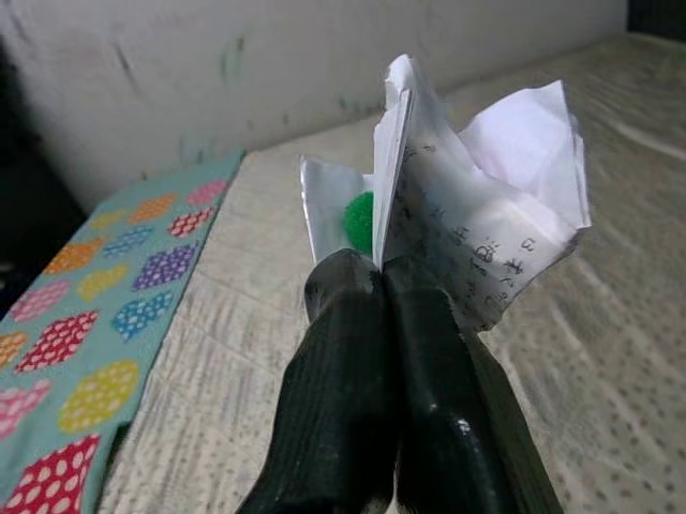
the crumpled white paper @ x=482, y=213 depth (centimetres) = 11
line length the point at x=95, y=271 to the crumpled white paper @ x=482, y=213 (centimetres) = 111
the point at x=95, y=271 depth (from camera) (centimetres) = 103
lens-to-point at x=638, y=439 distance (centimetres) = 40
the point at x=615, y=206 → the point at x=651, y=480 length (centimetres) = 44
